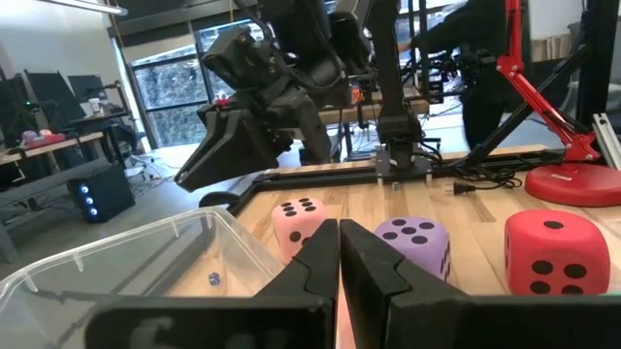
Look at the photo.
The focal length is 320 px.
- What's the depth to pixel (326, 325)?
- The z-distance from the camera to pixel (326, 325) is 36 mm.
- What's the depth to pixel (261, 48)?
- The z-distance from the camera to pixel (261, 48) is 271 mm.
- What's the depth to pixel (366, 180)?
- The z-distance from the camera to pixel (366, 180) is 747 mm.
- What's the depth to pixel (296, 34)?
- The z-distance from the camera to pixel (296, 34) is 296 mm.
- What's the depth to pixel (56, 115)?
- The z-distance from the camera to pixel (56, 115) is 3489 mm.
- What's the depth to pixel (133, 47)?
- The z-distance from the camera to pixel (133, 47) is 5063 mm.
